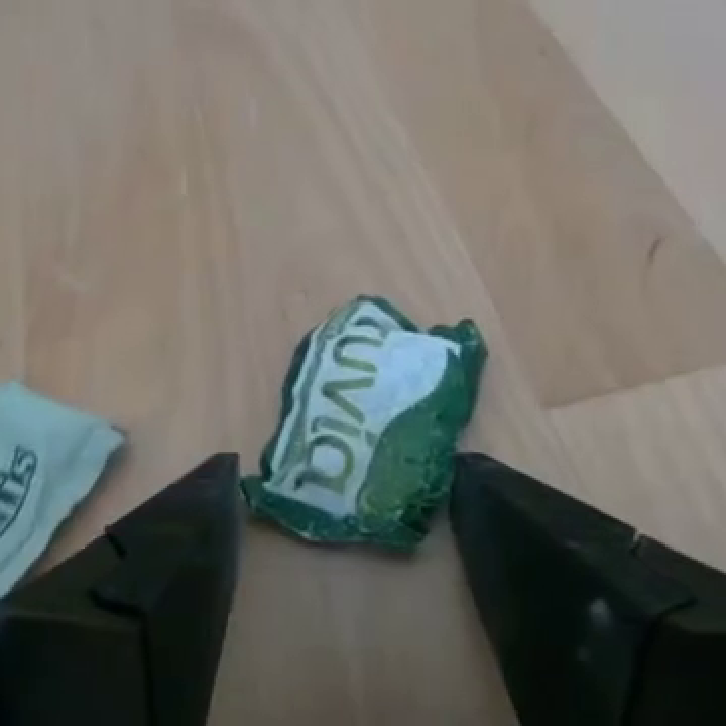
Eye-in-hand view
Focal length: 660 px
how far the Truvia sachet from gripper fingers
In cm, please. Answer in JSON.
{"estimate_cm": 0.9}
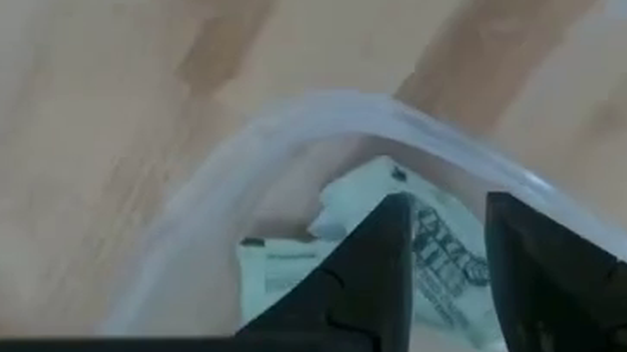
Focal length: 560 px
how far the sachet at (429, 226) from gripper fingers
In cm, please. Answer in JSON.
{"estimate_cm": 3.4}
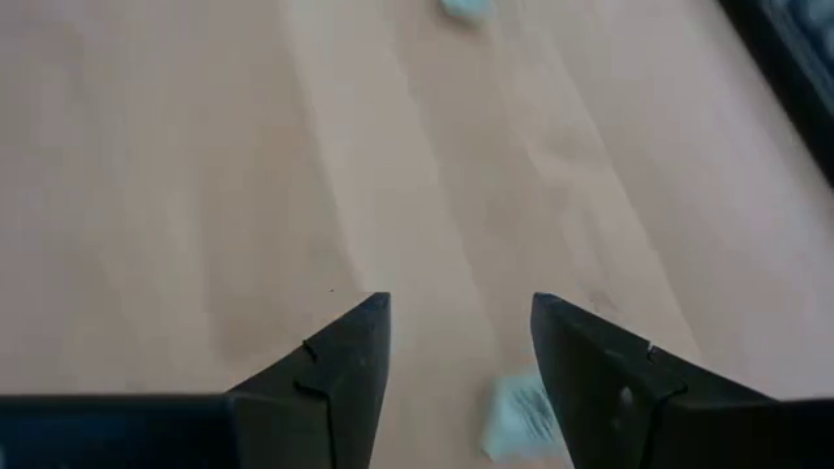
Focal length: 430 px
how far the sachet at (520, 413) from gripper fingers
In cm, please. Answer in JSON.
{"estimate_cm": 7.1}
